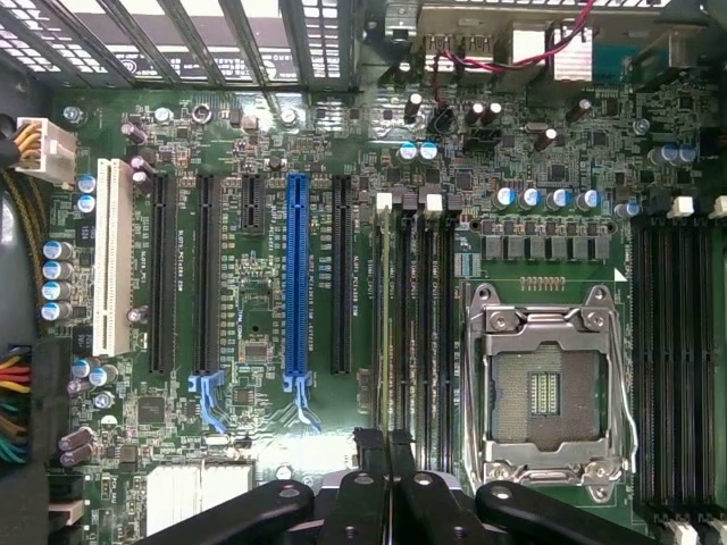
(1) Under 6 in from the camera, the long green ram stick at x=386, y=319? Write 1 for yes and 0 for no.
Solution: 0
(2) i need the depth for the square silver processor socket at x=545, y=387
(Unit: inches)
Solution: Looks like 8.2 in.
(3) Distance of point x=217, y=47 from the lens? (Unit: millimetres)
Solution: Estimated at 177 mm.
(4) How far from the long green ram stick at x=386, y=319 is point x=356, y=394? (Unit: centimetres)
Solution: That's roughly 3.8 cm.
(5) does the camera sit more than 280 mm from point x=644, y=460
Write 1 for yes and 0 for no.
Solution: 0
